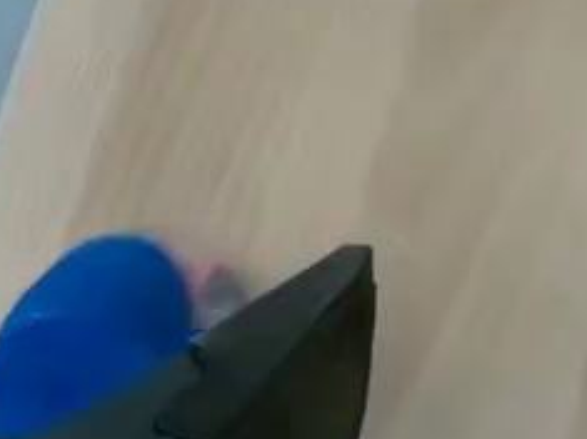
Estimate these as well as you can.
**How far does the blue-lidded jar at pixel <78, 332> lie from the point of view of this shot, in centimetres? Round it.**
17 centimetres

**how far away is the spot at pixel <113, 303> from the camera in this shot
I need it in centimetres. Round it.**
17 centimetres

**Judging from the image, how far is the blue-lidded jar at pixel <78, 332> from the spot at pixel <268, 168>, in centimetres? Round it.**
10 centimetres

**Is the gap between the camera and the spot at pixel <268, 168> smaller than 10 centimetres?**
nope

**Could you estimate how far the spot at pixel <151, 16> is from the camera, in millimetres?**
267 millimetres

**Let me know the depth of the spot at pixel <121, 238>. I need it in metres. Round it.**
0.20 metres

